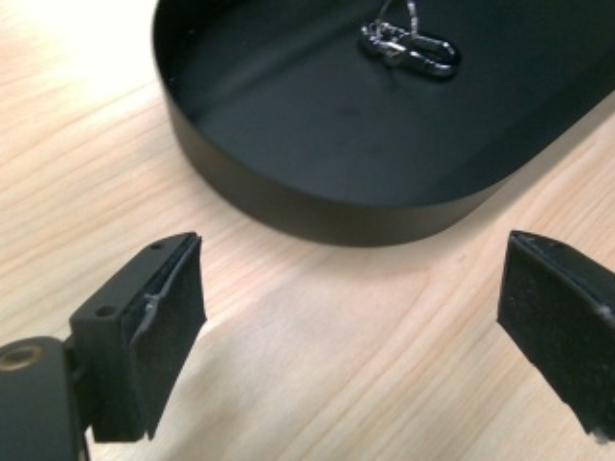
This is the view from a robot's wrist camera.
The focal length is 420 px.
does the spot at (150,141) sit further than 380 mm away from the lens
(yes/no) No.
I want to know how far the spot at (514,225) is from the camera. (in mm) I'd estimate 166 mm.
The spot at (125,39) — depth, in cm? The camera is 18.4 cm from the spot at (125,39).
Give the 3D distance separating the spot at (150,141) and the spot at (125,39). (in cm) About 5.8 cm, straight-line.
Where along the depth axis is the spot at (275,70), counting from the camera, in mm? 185 mm.
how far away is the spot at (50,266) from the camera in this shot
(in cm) About 13.6 cm from the camera.
